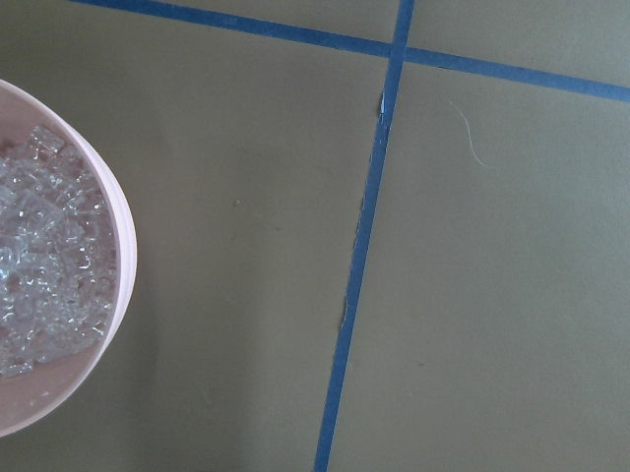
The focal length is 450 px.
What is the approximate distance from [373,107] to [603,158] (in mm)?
170

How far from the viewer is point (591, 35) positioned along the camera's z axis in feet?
1.051

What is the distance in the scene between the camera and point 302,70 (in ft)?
1.052

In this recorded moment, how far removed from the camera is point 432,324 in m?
0.334

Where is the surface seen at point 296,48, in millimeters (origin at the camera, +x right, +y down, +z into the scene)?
(-14, -131, 320)

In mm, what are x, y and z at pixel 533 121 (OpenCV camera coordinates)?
(154, -81, 324)

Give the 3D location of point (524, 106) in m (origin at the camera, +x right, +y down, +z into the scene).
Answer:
(0.148, -0.091, 0.323)

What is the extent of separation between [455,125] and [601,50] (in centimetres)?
11.6

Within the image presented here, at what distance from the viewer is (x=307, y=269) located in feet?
1.084

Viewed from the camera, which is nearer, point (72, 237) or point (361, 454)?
point (72, 237)

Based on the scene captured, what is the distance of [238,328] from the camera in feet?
1.094

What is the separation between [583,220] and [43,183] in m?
0.368

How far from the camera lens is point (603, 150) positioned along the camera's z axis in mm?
326

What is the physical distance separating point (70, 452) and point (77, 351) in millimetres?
115

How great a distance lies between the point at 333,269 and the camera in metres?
0.331

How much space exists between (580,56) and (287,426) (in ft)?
1.117

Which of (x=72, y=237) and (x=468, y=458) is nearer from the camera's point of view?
(x=72, y=237)

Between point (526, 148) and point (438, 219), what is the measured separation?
0.080 meters

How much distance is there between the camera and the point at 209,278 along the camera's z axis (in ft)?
1.084

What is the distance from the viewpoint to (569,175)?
1.072ft
